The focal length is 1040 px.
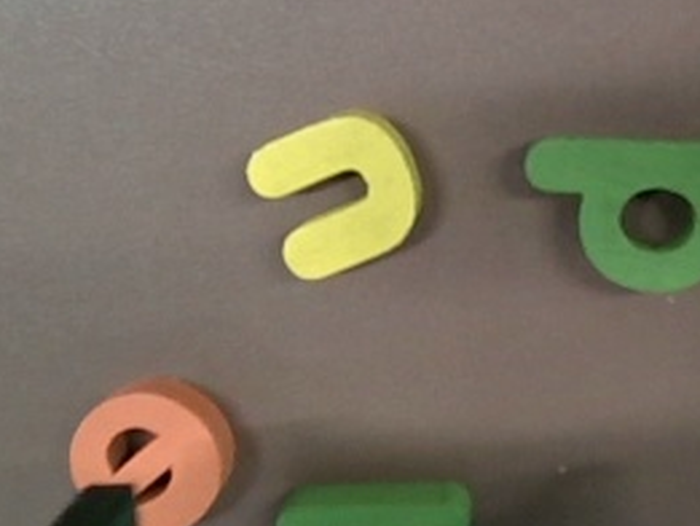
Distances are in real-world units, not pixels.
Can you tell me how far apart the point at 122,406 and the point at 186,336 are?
0.049 feet

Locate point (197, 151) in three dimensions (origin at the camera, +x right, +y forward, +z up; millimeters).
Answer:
(-25, 176, 19)

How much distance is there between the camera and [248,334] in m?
0.183

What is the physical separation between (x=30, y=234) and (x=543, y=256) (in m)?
0.086

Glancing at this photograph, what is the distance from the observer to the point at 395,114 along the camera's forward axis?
168mm

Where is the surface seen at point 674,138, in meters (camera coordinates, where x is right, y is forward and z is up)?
(0.052, 0.160, 0.020)

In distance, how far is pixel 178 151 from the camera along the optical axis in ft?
0.579

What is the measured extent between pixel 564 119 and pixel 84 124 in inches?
3.12

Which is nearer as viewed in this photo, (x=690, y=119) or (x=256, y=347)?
(x=690, y=119)

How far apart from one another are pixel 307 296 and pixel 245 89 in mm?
36

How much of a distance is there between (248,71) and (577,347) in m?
0.071

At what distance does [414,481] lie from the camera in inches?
7.25

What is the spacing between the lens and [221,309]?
0.598 feet

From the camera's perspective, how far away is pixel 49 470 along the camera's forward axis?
0.196 metres

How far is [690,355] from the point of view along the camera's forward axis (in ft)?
0.555

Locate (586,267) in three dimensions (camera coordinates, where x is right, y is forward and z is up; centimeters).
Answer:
(3.9, 16.9, -0.1)

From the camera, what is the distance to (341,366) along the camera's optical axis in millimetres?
181

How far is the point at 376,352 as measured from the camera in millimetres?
179

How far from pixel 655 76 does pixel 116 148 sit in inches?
3.52
